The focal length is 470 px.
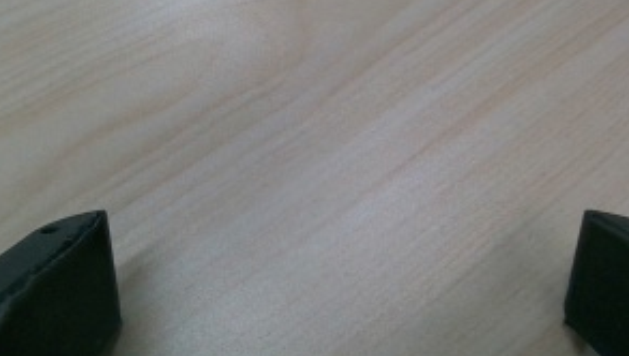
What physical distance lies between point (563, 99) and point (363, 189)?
0.207 feet

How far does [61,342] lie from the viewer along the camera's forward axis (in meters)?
0.066

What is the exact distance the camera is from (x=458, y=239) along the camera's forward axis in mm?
110

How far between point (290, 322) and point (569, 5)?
0.423ft

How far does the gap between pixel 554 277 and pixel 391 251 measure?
0.037m

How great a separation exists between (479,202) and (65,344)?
3.66 inches

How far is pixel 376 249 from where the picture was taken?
108 millimetres

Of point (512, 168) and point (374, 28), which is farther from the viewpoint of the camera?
point (374, 28)

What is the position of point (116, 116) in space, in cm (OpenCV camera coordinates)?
(-5.3, -1.6, 12.3)

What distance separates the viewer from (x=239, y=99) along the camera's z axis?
127 mm

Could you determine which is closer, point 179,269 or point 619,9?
point 179,269

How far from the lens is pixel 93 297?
0.075 m

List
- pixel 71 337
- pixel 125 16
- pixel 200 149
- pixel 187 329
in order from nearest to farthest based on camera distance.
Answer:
pixel 71 337 < pixel 187 329 < pixel 200 149 < pixel 125 16

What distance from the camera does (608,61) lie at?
5.46 inches

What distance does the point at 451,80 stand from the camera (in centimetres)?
13.3

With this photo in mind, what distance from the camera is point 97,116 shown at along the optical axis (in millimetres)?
123

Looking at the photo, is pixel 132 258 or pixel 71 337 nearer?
pixel 71 337

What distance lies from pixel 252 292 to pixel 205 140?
42mm

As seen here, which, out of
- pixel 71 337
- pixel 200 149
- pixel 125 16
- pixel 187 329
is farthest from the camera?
pixel 125 16

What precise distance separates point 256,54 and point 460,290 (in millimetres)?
84

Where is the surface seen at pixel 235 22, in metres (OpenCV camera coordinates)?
(-0.024, -0.047, 0.141)

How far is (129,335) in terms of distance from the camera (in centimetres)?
9.7

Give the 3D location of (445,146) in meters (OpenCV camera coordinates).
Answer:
(0.034, -0.008, 0.122)
